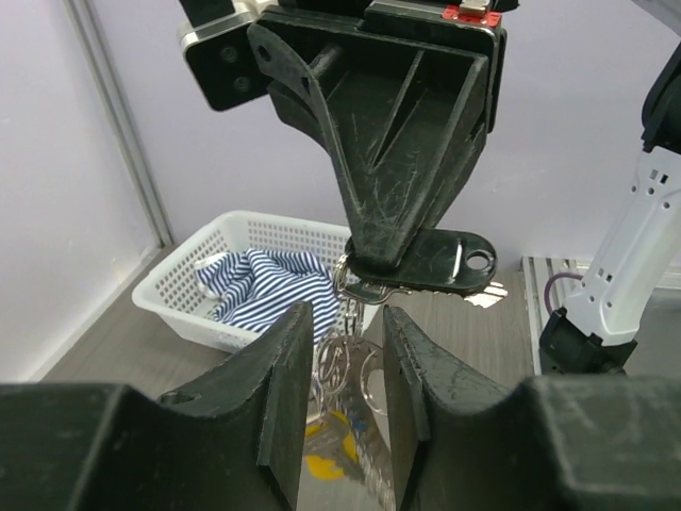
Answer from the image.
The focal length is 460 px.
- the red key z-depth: can't see any red key
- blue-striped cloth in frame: yes
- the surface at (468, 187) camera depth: 77.0 cm
